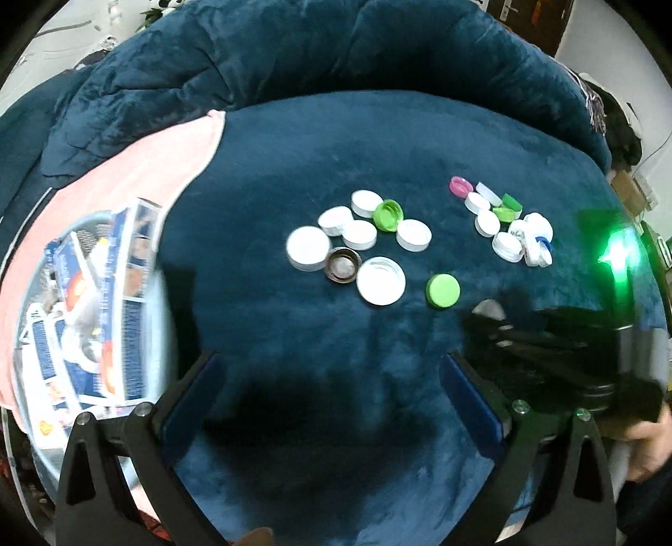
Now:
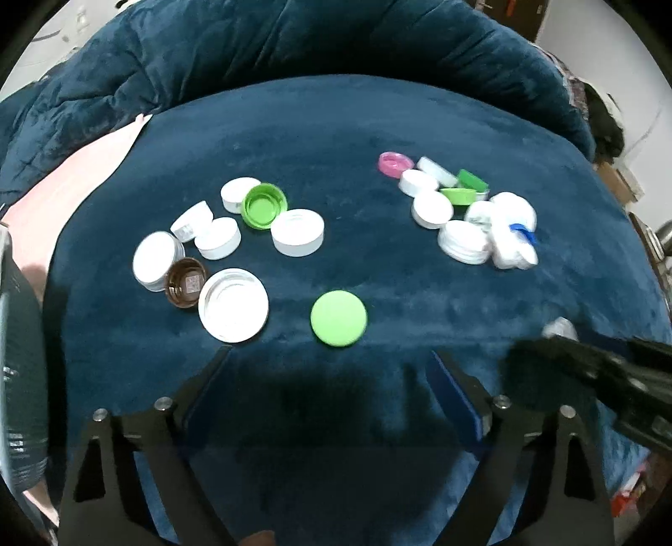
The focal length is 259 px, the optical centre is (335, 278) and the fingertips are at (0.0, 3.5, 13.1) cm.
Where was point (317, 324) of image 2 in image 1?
[433, 294]
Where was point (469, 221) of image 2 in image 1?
[511, 233]
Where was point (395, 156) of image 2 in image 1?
[460, 180]
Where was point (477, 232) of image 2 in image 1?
[516, 240]
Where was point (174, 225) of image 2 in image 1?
[321, 223]
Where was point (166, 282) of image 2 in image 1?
[326, 264]
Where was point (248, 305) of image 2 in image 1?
[390, 282]
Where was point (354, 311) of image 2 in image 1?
[453, 287]
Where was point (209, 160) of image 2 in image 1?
[316, 167]
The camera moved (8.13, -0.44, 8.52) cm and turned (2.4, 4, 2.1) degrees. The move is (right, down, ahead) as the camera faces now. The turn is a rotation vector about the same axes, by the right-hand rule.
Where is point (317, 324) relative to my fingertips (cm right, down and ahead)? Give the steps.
Match in image 1: (433, 294)
Lens distortion: too large to triangulate
Depth by eye ≈ 13.4 cm
Right of the camera = (x - centre x) * depth / focal length = (317 - 335) * 13.4 / 259 = -0.9 cm
Down from the camera = (y - centre y) * depth / focal length = (324 - 278) * 13.4 / 259 = 2.4 cm
From the fingertips = (right, down, depth) - fingertips = (-0.9, 2.4, 13.4) - (0.0, 3.5, 13.1) = (-0.9, -1.1, 0.3) cm
Would the fingertips close on that exact spot? maybe
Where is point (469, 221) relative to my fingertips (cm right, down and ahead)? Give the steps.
Match in image 1: (511, 233)
Lens distortion: too large to triangulate
Depth by eye ≈ 17.7 cm
Right of the camera ≈ 10.4 cm
Down from the camera ≈ -4.4 cm
From the fingertips = (right, down, depth) - fingertips = (10.4, -4.4, 17.7) - (0.0, 3.5, 13.1) = (10.4, -7.9, 4.6) cm
Would the fingertips close on that exact spot? no
